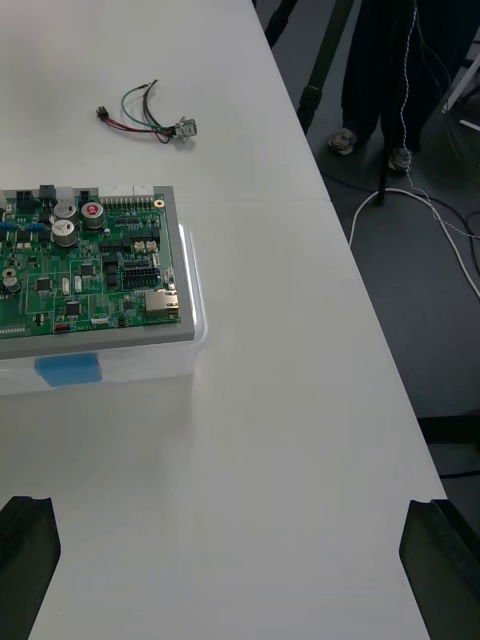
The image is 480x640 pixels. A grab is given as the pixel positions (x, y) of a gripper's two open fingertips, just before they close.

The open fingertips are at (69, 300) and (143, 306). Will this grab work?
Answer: No

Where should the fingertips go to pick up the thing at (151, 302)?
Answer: [[132, 307], [191, 302]]

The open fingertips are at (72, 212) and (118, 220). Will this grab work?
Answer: No

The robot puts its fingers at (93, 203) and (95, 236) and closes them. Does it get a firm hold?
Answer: Yes

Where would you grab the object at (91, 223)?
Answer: [[94, 244], [104, 197]]

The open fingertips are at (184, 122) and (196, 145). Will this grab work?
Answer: Yes

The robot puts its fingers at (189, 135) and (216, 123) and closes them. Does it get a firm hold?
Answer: No

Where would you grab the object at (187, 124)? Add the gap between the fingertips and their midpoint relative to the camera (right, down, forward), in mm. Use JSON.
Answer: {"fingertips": [[167, 141], [199, 125]], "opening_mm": 68, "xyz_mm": [-82, -304, 632]}

